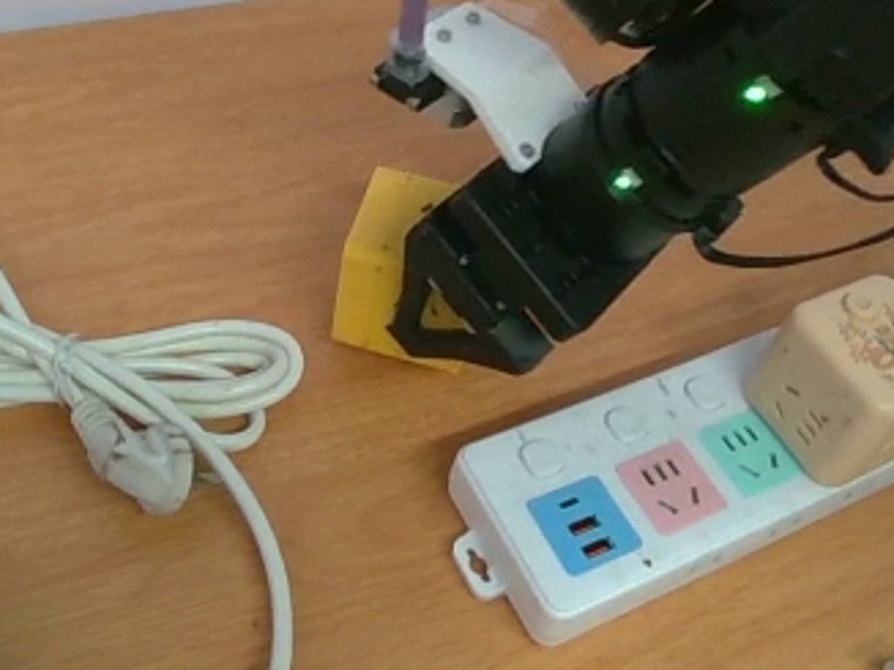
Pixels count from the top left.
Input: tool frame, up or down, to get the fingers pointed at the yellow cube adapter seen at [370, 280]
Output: Down
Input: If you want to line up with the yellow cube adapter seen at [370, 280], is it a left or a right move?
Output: Left
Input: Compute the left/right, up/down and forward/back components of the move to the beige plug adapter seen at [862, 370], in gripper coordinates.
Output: Right by 17 cm, down by 15 cm, forward by 27 cm
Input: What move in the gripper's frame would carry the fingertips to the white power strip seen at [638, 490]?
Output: Right by 9 cm, down by 20 cm, forward by 26 cm
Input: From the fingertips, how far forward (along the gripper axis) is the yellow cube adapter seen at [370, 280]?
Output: About 33 cm
